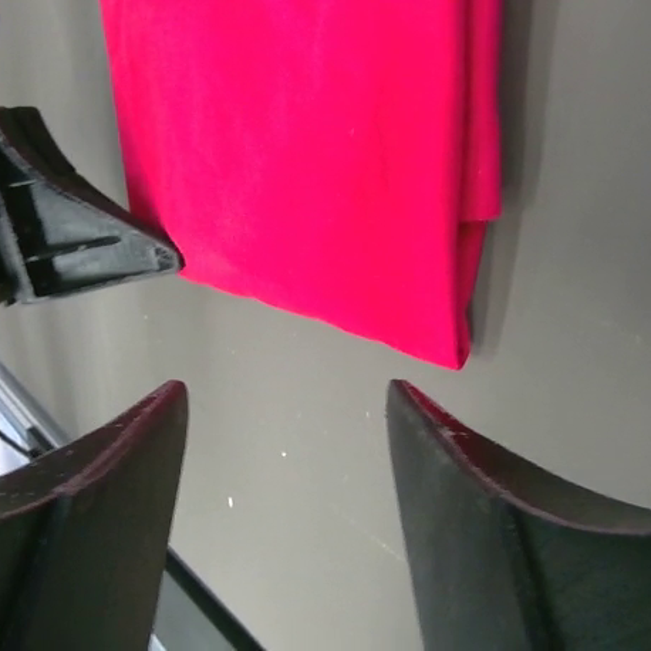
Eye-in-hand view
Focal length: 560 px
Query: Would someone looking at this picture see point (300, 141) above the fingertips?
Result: yes
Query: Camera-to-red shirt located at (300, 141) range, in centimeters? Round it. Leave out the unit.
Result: 21
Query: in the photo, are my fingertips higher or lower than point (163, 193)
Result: lower
